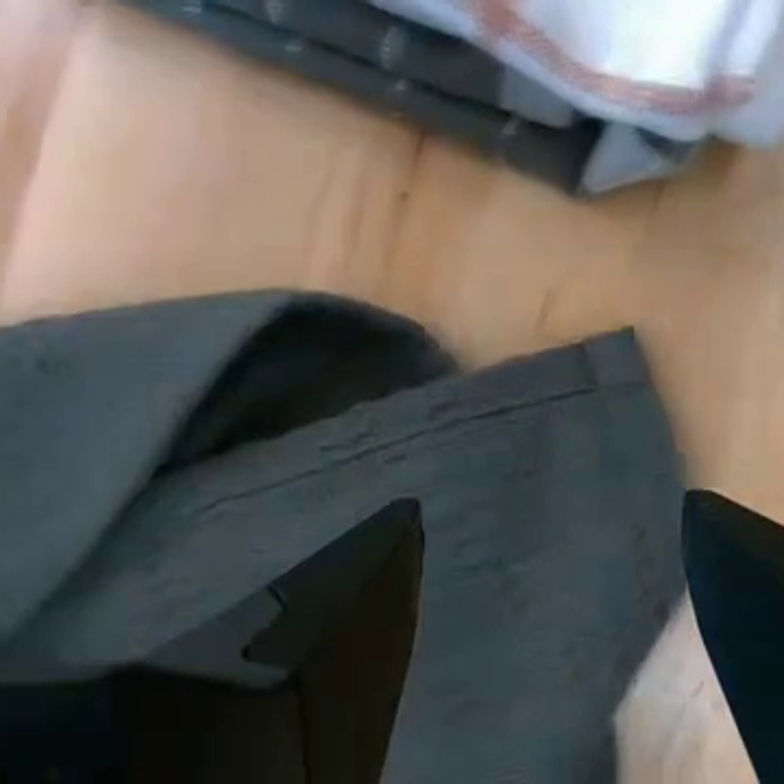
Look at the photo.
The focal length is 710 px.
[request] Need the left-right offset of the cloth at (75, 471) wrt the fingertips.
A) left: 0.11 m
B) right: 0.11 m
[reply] A
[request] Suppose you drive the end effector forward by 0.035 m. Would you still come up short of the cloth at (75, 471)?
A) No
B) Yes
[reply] B
